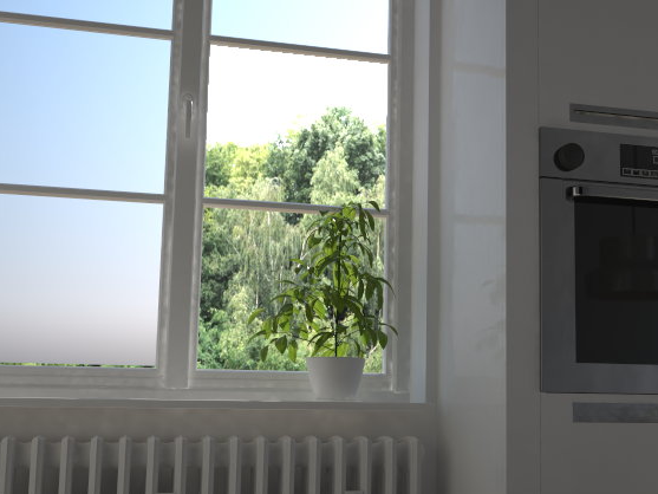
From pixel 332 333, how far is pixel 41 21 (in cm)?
115

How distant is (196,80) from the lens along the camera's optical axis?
9.65ft

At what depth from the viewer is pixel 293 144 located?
12.3 meters

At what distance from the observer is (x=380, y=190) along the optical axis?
41.2ft

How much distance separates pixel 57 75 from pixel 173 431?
1.02 m

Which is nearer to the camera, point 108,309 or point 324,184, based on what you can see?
point 108,309

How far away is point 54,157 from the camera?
113 inches

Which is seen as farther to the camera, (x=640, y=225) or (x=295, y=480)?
(x=295, y=480)

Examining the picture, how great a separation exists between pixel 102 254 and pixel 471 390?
41.6 inches

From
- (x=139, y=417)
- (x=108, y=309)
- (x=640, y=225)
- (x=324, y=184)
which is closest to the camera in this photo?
(x=640, y=225)

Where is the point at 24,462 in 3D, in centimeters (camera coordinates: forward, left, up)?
(246, 69, -49)

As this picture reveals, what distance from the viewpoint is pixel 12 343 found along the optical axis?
2776 millimetres

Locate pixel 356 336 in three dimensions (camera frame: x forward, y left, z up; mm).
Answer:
(12210, -320, -1039)

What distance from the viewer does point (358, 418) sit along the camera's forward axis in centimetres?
273

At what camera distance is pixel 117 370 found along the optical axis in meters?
2.80

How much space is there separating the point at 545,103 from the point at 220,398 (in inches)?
45.6

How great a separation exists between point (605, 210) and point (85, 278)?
4.48 ft

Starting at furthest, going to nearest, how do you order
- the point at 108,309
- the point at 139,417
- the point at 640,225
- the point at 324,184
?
the point at 324,184, the point at 108,309, the point at 139,417, the point at 640,225

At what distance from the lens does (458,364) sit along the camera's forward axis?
8.60 feet

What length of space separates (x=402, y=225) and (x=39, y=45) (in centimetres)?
110

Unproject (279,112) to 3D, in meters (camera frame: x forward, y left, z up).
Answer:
(12.29, 0.57, 1.56)

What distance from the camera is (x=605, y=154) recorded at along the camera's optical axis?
7.91 feet

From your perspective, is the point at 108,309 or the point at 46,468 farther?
the point at 108,309
